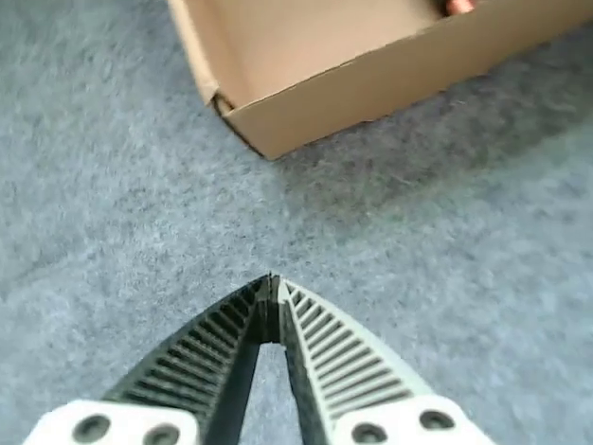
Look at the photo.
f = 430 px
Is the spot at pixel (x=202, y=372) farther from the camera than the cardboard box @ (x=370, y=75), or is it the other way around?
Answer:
The cardboard box @ (x=370, y=75).
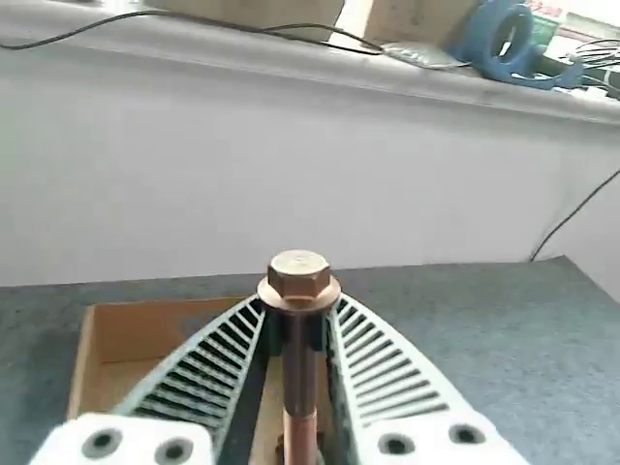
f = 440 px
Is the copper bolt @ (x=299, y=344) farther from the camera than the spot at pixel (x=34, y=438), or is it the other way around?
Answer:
The spot at pixel (x=34, y=438).
